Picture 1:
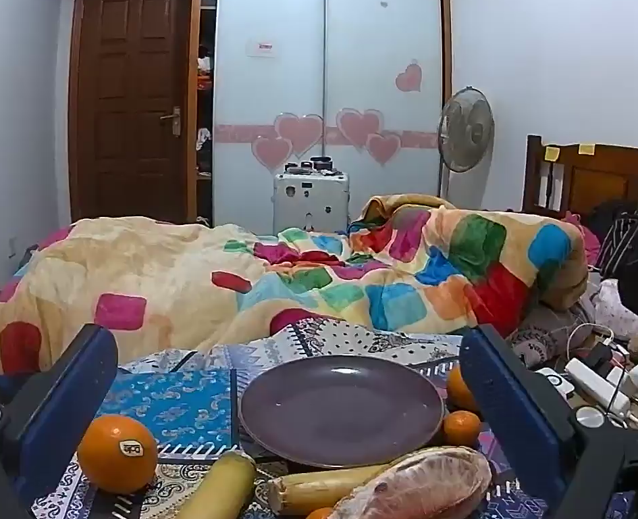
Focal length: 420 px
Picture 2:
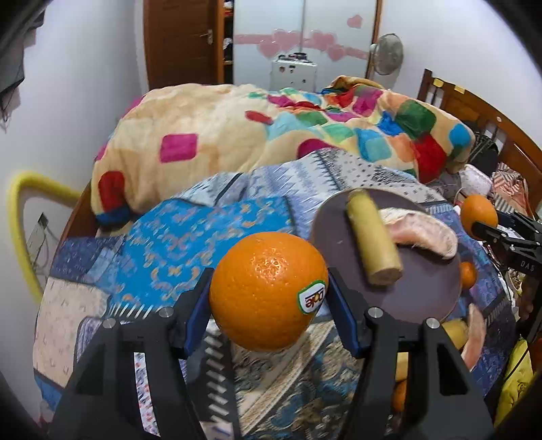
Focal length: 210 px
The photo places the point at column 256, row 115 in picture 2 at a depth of 52 cm.
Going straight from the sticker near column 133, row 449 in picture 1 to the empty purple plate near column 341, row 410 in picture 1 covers 21 cm.
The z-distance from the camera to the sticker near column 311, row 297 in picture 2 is 9 cm.
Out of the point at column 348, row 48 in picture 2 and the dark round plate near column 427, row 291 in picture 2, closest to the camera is the dark round plate near column 427, row 291 in picture 2.
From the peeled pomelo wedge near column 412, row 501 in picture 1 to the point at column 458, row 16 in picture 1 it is 257 cm.
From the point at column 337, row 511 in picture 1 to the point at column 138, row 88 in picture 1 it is 279 cm.
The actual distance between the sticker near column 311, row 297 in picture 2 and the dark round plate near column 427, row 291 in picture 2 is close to 17 cm.
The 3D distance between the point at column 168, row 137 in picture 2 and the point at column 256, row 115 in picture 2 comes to 24 cm.
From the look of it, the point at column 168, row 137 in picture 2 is 42 cm from the camera.
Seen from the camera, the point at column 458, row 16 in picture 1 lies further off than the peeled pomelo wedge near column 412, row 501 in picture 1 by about 186 cm.
